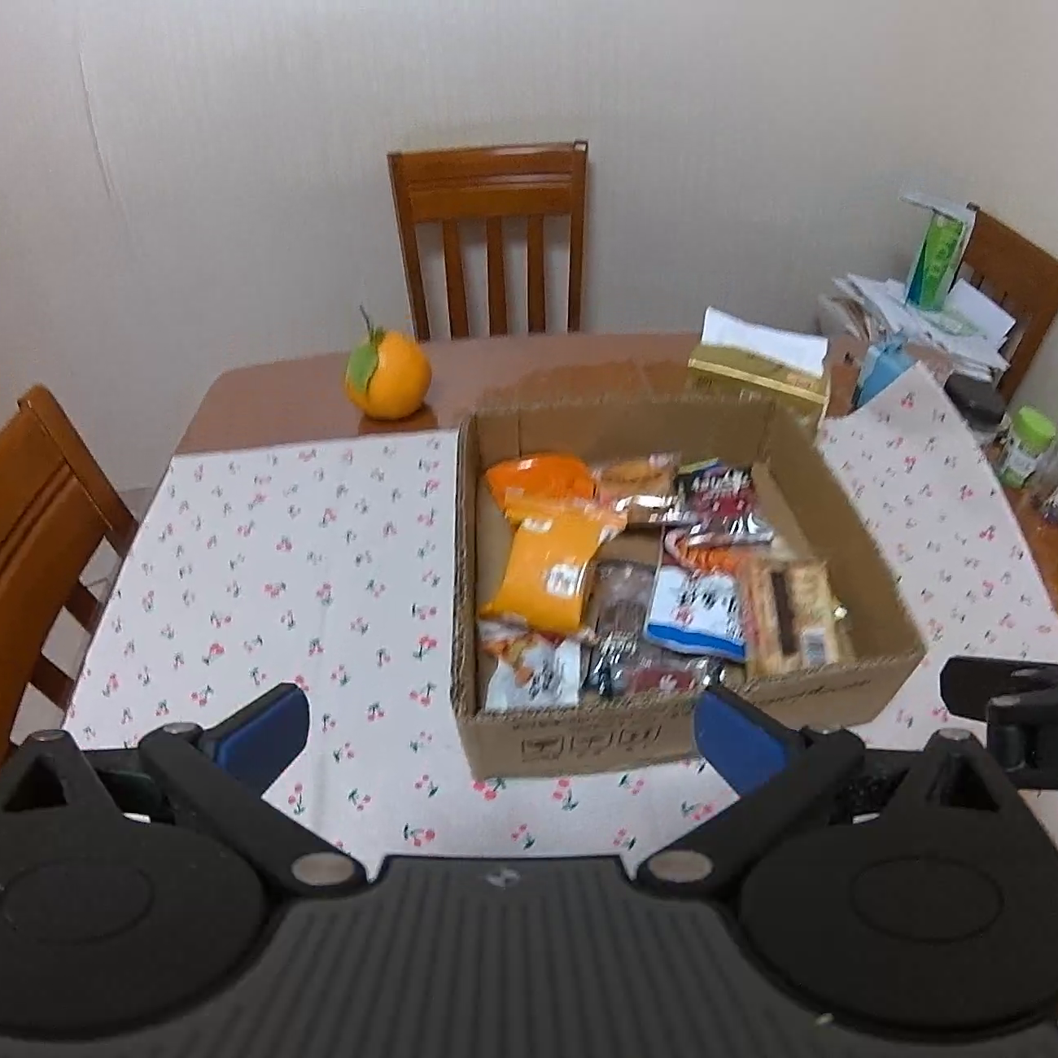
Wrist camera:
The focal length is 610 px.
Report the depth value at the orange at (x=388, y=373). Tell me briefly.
The depth is 51.7 centimeters.

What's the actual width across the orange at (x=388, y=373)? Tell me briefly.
Best guess: 7.8 centimeters.

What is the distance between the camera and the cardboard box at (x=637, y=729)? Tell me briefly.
I'd say 27.9 centimeters.

